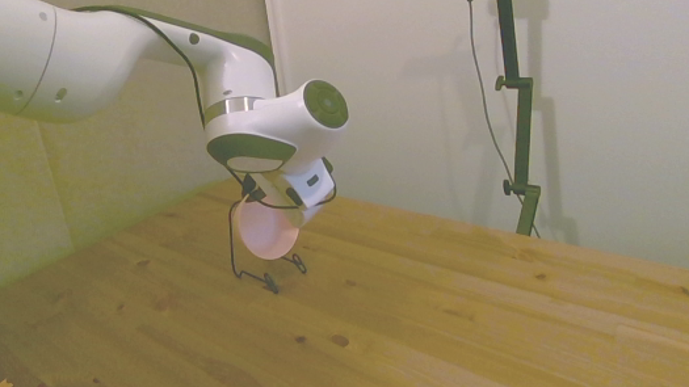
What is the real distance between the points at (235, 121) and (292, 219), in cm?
25.4
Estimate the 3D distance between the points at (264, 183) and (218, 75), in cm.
22.8
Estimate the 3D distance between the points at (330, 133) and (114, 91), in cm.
25.5
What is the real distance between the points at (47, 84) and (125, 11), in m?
0.137
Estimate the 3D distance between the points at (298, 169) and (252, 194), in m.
0.189
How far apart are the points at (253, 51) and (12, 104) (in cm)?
29.5
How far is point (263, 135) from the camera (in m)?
0.617
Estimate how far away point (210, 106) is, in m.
0.637
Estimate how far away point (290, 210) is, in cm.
79.4
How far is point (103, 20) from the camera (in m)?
0.506
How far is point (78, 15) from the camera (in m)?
0.484
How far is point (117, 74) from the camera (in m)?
0.492
